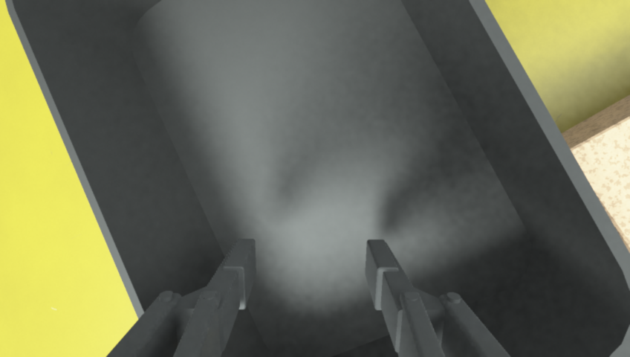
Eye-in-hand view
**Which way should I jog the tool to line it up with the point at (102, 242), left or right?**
The point at (102, 242) is positioned to the gripper's left.

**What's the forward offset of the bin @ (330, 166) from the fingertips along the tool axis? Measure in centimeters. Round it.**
Only counting the approach direction, the bin @ (330, 166) is forward of the fingertip plane by 4 cm.

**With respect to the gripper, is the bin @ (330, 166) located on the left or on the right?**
To line up with the bin @ (330, 166), the gripper must shift right.

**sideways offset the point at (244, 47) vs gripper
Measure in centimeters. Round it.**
Measured left/right from the fingertips, the point at (244, 47) sits 4 cm left.

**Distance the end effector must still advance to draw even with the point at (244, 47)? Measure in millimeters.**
Ignoring sideways offset, the point at (244, 47) is ahead of the fingertips along the gripper's pointing direction by 72 mm.

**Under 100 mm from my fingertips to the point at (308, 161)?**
Yes.

